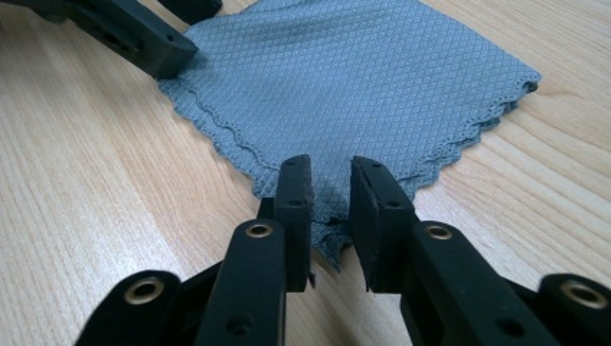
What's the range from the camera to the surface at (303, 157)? approximately 9.1 centimeters
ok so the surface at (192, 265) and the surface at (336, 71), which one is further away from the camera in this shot the surface at (336, 71)
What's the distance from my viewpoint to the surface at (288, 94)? approximately 12.6 centimeters
